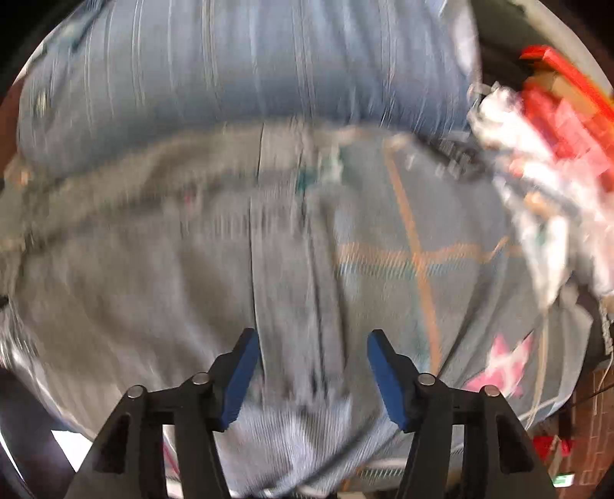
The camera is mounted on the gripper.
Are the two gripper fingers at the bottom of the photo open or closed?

Open, with a gap between them

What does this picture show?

A gripper with two blue-tipped fingers is above grey and blue fabric items, with some red and white things off to the right.

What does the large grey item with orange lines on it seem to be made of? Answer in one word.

Fabric

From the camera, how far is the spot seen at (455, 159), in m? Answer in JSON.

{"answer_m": 0.289}

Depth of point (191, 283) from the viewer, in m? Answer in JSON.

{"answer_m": 0.204}

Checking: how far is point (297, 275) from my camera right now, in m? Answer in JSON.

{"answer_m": 0.197}

